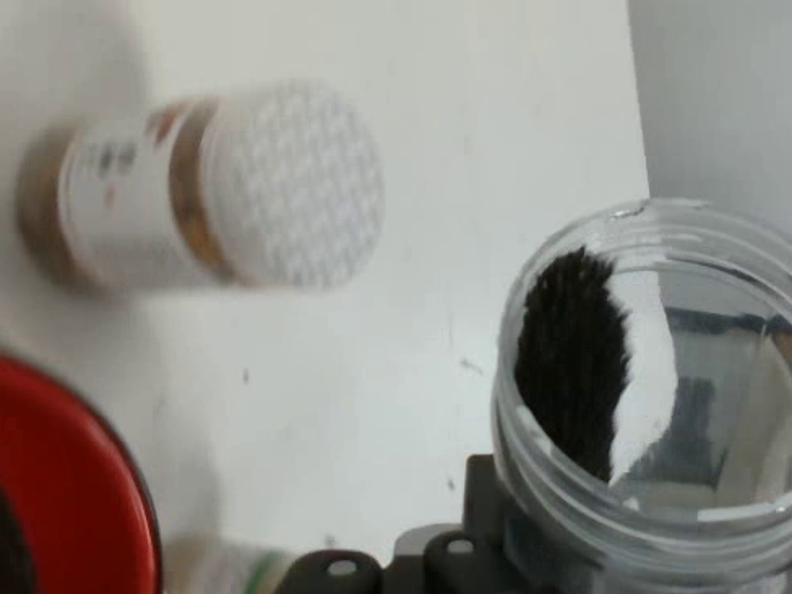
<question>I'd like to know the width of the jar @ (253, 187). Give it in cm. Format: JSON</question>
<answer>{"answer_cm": 5.7}</answer>
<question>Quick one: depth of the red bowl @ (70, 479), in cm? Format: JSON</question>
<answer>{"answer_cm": 32.5}</answer>
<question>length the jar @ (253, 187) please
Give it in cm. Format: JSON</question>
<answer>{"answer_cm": 12.7}</answer>
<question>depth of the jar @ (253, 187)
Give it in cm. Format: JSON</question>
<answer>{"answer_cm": 28.6}</answer>
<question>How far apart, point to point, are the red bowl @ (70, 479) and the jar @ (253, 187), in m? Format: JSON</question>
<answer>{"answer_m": 0.119}</answer>
